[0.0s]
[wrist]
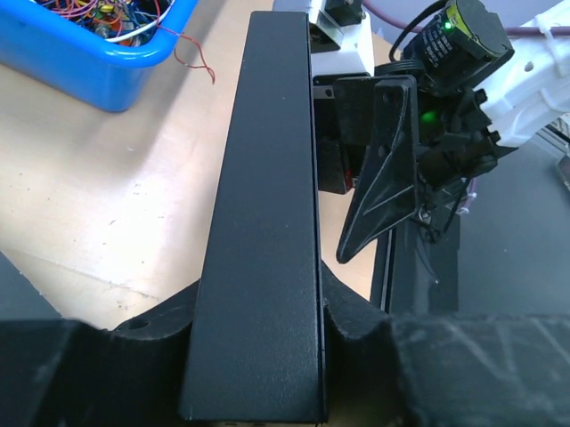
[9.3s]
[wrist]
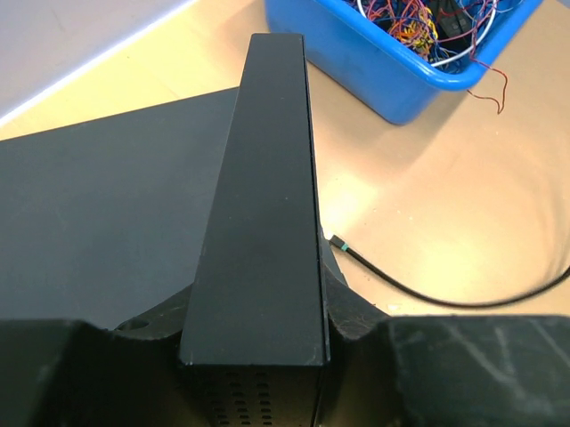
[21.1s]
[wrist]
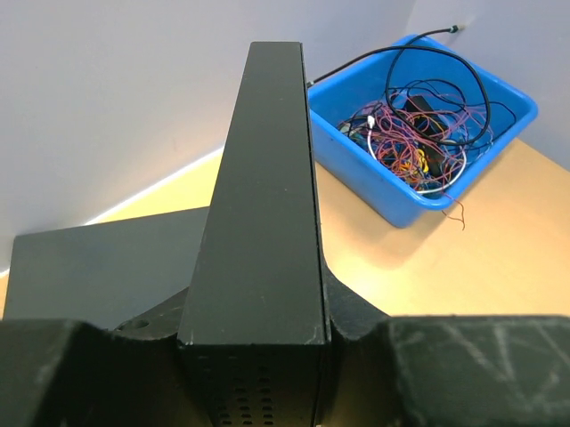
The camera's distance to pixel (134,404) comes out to 2.0in.
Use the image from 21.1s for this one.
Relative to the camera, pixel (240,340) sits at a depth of 2.6in.
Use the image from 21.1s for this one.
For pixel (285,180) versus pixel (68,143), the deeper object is pixel (68,143).
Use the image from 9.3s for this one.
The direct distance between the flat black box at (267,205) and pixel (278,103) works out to 2.0in.
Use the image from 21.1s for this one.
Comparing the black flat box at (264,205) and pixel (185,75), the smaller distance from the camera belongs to the black flat box at (264,205).
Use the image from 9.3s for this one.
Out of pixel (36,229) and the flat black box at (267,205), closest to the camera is the flat black box at (267,205).
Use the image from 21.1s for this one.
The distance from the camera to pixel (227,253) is 3.3in.
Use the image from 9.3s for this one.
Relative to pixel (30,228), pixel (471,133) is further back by 6.0in.
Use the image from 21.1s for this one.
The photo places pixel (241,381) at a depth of 3.0in.
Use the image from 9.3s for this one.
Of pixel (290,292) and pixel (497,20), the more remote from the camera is pixel (497,20).
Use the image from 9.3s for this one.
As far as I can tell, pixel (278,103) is 5.0in from the camera.
